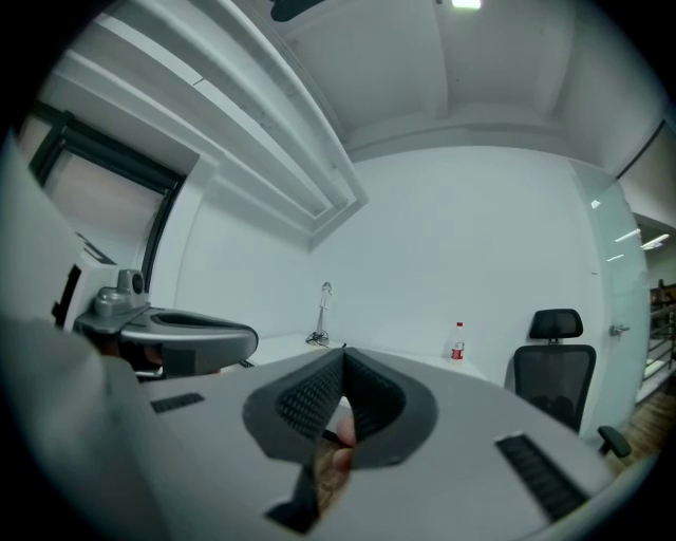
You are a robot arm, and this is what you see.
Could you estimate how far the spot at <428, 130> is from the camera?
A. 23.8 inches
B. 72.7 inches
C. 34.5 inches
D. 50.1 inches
D

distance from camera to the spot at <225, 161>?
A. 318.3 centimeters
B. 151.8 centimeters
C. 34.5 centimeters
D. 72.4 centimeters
D

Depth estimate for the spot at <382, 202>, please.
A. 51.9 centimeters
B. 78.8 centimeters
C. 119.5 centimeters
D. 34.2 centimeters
C

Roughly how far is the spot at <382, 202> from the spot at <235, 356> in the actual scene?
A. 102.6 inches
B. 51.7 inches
B

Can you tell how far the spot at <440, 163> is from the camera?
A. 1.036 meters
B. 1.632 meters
A

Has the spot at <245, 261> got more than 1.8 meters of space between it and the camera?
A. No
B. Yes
A

